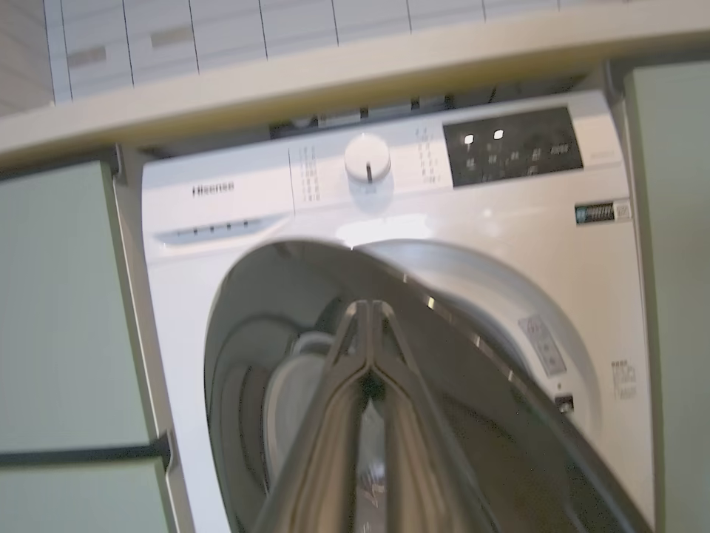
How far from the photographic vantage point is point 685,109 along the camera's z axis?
367mm

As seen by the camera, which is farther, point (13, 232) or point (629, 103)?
point (13, 232)

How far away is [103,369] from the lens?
1.532ft

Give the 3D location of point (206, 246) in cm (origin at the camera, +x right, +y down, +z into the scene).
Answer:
(-18.1, -2.4, 45.5)

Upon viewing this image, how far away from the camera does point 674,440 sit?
41.6 cm

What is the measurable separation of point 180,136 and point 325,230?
208 mm

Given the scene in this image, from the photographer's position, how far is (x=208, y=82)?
390 mm

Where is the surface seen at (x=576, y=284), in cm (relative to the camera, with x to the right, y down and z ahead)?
(25.3, 2.1, 40.4)

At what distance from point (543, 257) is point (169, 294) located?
0.45m

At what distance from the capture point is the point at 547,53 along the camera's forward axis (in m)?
0.35

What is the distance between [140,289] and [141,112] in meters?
0.21

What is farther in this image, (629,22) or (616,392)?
(616,392)

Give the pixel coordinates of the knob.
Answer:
(367, 158)

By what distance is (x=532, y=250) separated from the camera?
0.41 metres

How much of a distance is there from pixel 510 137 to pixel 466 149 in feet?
0.17

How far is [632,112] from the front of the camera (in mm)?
378

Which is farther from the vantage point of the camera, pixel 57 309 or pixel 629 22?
pixel 57 309

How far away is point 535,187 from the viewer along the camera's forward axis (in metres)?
0.40
